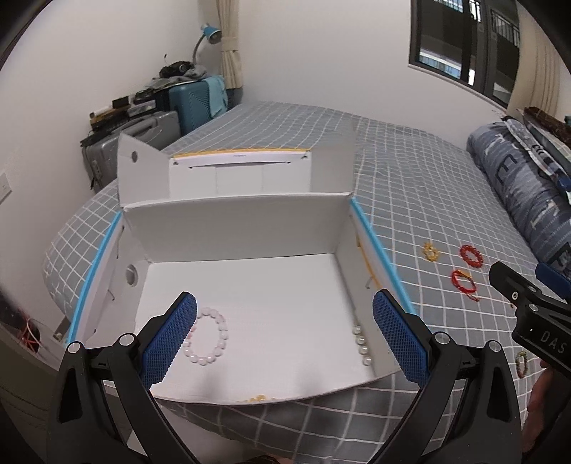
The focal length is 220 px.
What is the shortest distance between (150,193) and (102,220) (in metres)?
0.197

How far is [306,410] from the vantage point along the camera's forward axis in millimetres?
188

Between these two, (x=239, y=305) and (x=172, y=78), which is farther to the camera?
(x=172, y=78)

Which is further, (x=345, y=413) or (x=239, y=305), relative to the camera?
(x=239, y=305)

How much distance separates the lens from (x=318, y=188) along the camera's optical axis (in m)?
0.452

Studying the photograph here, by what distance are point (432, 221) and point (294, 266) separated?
0.393m

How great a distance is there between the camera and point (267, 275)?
0.331 meters

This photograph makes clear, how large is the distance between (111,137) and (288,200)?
0.785 metres

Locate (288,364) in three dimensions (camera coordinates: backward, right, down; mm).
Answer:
(-233, 6, 159)

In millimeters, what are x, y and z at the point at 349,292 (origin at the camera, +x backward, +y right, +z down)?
(-309, 99, 86)

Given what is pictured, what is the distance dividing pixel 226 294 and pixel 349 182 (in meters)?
0.240

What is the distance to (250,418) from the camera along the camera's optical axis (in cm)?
18.1

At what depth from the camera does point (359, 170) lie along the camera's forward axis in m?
0.654

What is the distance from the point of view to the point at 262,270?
1.104 ft

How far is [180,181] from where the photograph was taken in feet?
1.517

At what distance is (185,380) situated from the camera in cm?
20.5

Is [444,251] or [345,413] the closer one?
[345,413]
